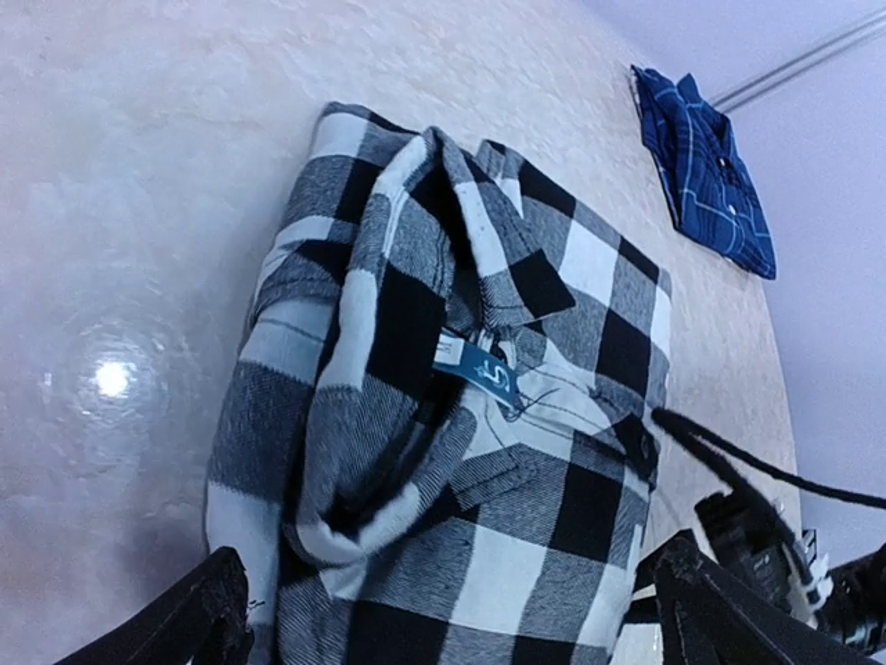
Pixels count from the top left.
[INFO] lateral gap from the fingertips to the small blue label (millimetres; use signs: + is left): -12
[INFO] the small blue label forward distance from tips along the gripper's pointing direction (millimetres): 96
